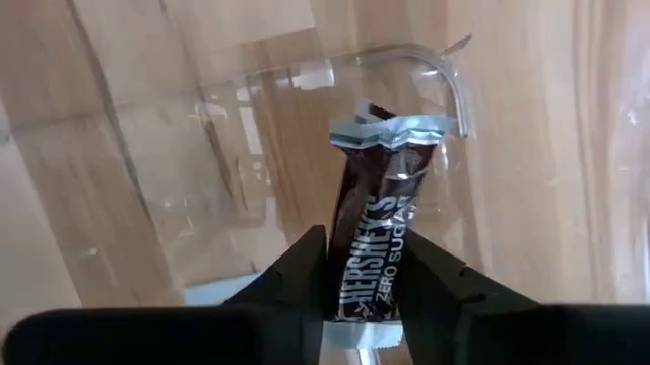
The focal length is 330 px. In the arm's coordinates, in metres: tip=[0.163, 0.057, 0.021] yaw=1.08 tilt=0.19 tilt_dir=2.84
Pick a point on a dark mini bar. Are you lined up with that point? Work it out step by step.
Dark mini bar: at (371, 252)
Going straight down, the gripper lands at: (363, 237)
Error right in the picture ≈ 0.000 m
Error up in the picture ≈ 0.006 m (as if seen from straight overhead; perspective puts the point's pixel below the landing spot)
Picture right, in the arm's axes = (cos(yaw), sin(yaw)) = (cos(1.08), sin(1.08)) = (0.471, 0.882)
Picture up, in the arm's axes = (-sin(yaw), cos(yaw)) = (-0.882, 0.471)
Move = error right × picture right + error up × picture up = 0.000 × (0.471, 0.882) + 0.006 × (-0.882, 0.471) = (-0.005, 0.003) m
New position = tip + move = (0.163, 0.057) + (-0.005, 0.003) = (0.158, 0.060) m
Distance to move = √((-0.005)² + 0.003²) = 0.006 m
Lined up (within 0.02 m)? 0.006 < 0.02, so yes
